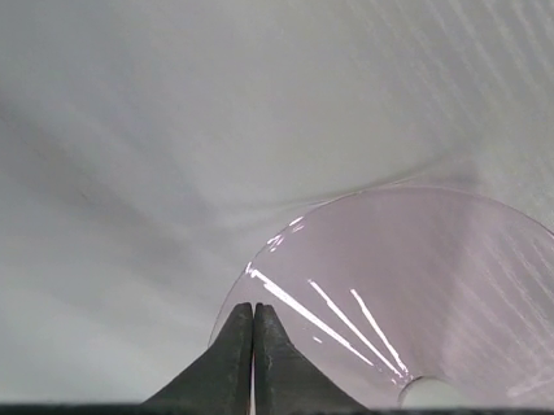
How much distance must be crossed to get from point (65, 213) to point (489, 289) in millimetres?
154

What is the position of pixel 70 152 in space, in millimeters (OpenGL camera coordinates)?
(-66, 18, -162)

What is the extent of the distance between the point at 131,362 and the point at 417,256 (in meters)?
0.147

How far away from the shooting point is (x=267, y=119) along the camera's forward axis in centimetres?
14.7

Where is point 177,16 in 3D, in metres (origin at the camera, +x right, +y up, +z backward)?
(-0.025, 0.048, -0.132)

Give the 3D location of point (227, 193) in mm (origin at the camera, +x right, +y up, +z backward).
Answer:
(-16, 4, -166)

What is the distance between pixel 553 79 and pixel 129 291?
0.162 meters

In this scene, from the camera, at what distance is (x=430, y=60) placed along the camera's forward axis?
132 mm

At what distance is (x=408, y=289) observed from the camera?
7.29 inches

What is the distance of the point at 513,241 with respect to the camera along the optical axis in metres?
0.166

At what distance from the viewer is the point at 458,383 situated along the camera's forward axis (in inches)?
8.61

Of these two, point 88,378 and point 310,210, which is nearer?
point 310,210

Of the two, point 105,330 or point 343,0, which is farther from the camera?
point 105,330

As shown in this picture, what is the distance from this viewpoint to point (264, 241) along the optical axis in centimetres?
17.8

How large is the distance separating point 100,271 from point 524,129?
156 mm

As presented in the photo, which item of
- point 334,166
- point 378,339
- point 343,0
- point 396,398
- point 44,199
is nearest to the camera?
point 343,0

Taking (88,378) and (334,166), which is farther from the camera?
(88,378)

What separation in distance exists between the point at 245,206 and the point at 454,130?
68 mm

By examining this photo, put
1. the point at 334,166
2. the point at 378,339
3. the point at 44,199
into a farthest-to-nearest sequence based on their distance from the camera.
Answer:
the point at 378,339 > the point at 44,199 > the point at 334,166

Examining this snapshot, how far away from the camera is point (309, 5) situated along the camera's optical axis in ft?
0.417

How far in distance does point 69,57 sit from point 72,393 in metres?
0.197

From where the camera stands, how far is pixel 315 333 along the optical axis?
0.678 ft

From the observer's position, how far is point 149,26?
0.441 feet
